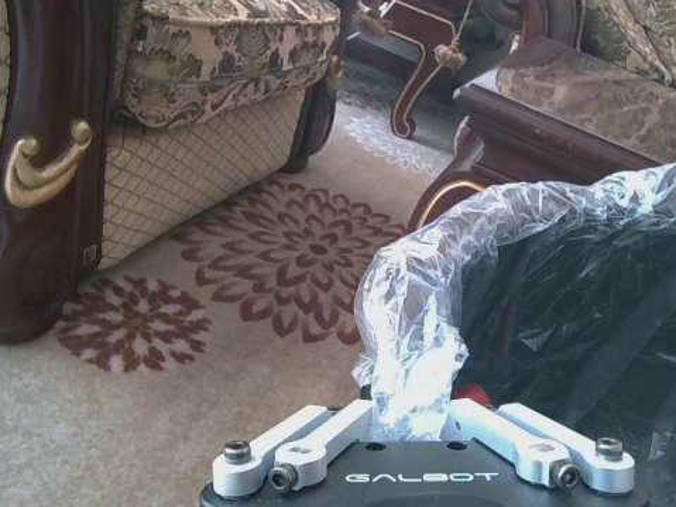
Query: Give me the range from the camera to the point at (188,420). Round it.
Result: Estimated at 74 centimetres.
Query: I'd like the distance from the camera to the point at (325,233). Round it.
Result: The depth is 123 centimetres.
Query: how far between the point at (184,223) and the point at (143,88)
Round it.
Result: They're about 42 centimetres apart.
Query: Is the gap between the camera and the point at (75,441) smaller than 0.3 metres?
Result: No.
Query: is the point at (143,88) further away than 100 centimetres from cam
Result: No.
